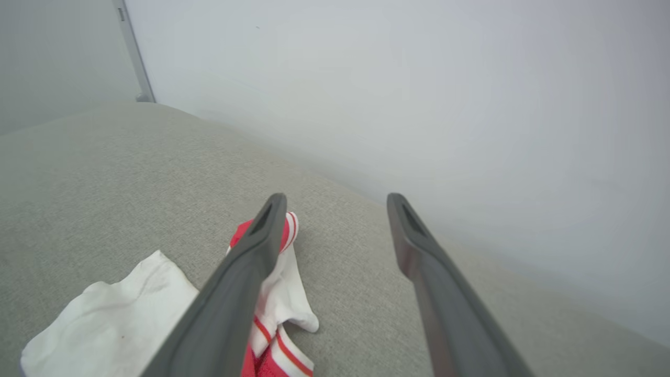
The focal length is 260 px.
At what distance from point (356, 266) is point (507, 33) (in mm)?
351

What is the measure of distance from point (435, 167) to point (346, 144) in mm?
189

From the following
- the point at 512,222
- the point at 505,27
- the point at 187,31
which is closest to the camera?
the point at 505,27

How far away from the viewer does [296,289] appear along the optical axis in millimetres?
229

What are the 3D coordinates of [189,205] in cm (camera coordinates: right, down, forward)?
(-17.4, 2.4, 30.5)

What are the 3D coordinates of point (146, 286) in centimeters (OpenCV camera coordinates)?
(-16.3, 8.8, 21.6)

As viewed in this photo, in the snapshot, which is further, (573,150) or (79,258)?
(573,150)

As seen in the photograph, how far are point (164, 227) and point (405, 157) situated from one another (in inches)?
15.58

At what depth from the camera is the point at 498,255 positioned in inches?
18.38

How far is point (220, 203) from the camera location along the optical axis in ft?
1.028

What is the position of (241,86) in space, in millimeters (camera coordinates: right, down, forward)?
(-240, -256, 656)

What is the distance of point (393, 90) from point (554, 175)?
0.901 feet

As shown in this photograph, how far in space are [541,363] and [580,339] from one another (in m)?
0.064

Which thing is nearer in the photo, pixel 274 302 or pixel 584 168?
pixel 274 302

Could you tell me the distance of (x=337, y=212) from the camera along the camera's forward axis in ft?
1.082

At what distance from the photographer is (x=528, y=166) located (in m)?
0.375

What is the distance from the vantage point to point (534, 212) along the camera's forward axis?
0.399 metres

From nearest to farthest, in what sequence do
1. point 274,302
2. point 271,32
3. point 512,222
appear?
1. point 274,302
2. point 512,222
3. point 271,32

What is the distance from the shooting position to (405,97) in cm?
43.3

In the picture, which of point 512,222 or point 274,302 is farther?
point 512,222

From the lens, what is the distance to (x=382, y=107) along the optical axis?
1.518 ft

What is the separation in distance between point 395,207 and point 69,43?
1097 millimetres

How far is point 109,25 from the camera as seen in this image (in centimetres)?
76.6
